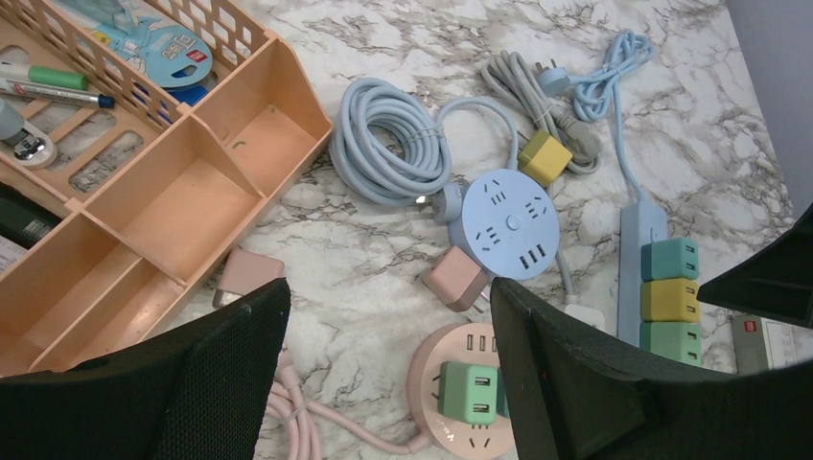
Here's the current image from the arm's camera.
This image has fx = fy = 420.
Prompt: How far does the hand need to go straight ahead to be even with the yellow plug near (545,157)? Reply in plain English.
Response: About 9.7 inches along the axis.

